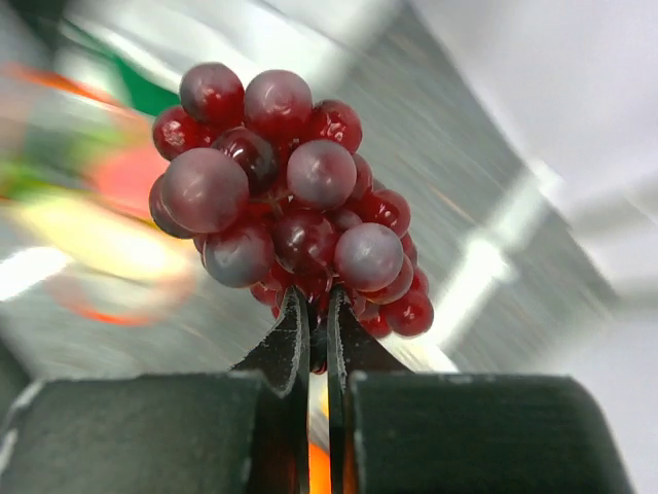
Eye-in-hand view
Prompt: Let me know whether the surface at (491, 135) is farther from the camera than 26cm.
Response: Yes

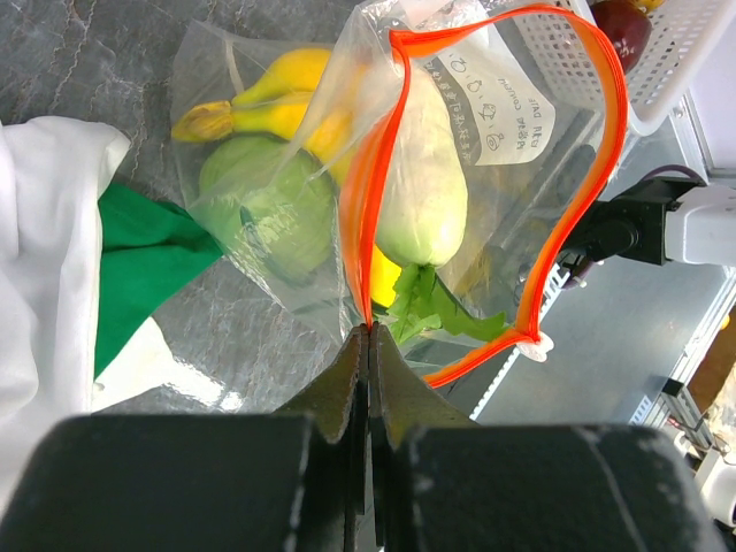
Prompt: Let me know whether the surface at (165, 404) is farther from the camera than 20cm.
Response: Yes

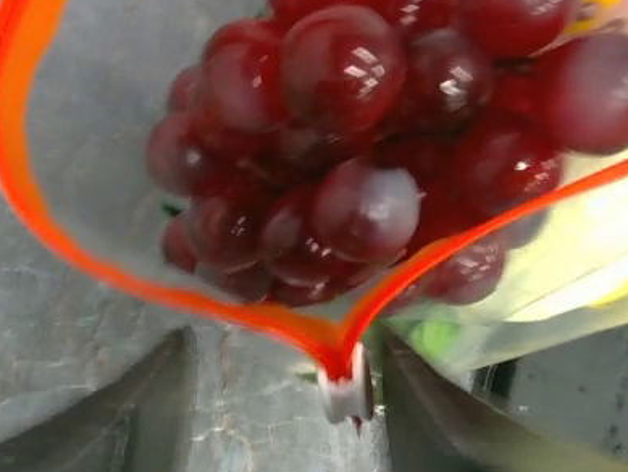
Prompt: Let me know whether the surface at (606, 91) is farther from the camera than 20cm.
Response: No

